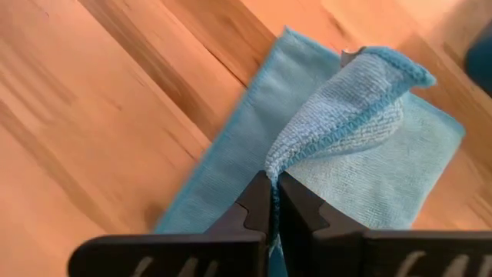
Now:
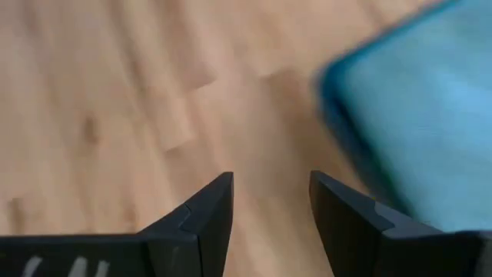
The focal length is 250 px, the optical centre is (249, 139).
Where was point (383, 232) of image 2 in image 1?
on the gripper
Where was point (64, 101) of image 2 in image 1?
[100, 188]
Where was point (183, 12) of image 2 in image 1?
out of view
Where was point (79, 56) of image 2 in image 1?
[92, 109]
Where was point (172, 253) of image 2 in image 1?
on the gripper
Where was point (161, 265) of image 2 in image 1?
on the gripper
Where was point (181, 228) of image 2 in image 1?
on the gripper
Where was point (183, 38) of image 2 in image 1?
[254, 34]
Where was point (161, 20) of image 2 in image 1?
[206, 15]
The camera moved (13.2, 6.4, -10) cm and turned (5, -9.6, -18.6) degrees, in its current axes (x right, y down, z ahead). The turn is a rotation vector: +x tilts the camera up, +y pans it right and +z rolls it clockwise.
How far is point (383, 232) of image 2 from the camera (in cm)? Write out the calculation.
In image 1: it moves with the camera, so can't triangulate
Depth by eye ≈ 5.8 cm
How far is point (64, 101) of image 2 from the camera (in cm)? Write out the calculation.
In image 1: (100, 188)
Lens distortion: small
Without the rotation = (100, 188) rotated by (-5, 9.6, 18.6) degrees = (140, 165)
Shift in x = 140 - 64 = 76 px
Pixels from centre = 140 - 249 = -109 px
Depth = (focal length * move right - pixels from centre * move ahead) / shift = (250 * 13.2 - (-109) * (-10)) / 76 = (3300 - 1090) / 76 = 2210 / 76 = 29.1 cm
